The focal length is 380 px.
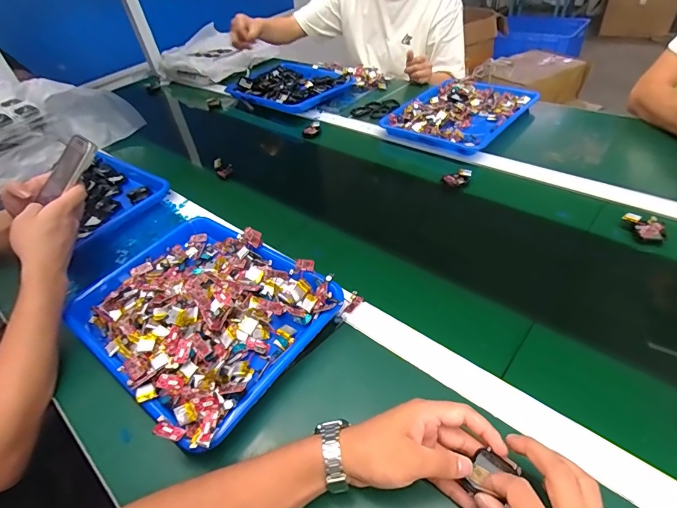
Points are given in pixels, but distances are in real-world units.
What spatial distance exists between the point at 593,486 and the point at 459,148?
0.597m

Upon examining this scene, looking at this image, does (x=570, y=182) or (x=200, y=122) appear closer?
(x=570, y=182)

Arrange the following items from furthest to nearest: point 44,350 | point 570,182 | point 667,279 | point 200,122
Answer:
1. point 200,122
2. point 667,279
3. point 570,182
4. point 44,350

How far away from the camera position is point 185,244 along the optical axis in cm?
61.7

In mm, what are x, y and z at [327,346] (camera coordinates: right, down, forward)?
(-13, 114, 470)

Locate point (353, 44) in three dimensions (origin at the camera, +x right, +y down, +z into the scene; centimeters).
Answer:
(4.7, -65.2, 118.2)

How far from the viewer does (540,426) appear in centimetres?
41.0

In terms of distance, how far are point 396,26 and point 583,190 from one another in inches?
30.64

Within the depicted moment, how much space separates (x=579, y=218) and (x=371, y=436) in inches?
19.22

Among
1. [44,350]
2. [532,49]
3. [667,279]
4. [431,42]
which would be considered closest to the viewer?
[44,350]

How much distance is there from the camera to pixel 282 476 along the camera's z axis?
0.320 m

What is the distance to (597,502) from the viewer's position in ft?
0.884

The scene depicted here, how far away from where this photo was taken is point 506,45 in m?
2.276

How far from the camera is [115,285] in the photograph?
1.867 feet

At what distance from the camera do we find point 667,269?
937 mm

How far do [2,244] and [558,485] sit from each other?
33.82 inches

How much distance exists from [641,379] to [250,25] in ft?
3.545

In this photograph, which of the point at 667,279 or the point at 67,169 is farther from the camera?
the point at 667,279

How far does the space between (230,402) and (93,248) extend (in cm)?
42.0

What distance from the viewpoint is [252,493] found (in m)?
0.314

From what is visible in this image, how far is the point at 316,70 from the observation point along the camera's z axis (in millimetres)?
1121

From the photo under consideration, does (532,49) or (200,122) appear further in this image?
(532,49)

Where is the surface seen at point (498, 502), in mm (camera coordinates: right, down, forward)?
(127, 196, 299)
